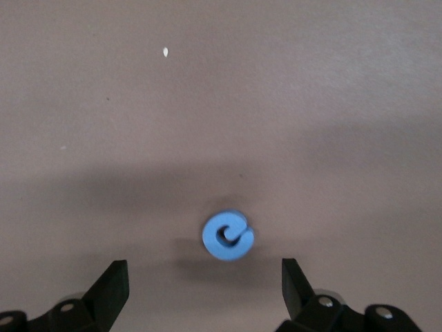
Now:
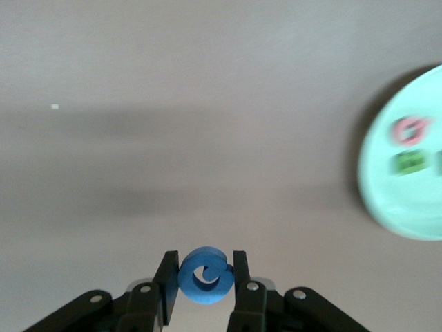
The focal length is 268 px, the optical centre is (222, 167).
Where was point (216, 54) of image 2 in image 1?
out of view
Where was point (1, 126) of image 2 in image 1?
[87, 103]
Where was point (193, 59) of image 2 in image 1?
out of view
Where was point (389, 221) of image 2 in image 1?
out of view
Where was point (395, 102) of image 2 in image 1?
out of view
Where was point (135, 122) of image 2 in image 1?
[316, 59]
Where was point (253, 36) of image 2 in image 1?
out of view
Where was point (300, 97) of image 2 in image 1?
out of view
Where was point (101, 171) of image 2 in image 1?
[256, 160]
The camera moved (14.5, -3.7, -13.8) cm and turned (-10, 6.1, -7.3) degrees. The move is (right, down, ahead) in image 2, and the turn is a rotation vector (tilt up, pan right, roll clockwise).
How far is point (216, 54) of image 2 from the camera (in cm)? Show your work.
In image 1: out of view, so can't triangulate
Depth by eye ≈ 27.2 cm
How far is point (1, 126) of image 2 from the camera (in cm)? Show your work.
In image 1: (87, 103)
Lens distortion: small
With the camera's turn undone = (87, 103) rotated by (10, -6.1, 7.3) degrees = (52, 23)
Parallax in y = 23 - 126 = -103 px
Pixels from centre = 23 - 167 = -144 px
Depth = (focal length · move down - pixels from centre · move ahead) / parallax = (268 · (-3.7) - (-144) · (-13.8)) / (-103) = (-991.6 - 1987.2) / (-103) = -2978.8 / (-103) = 28.9 cm
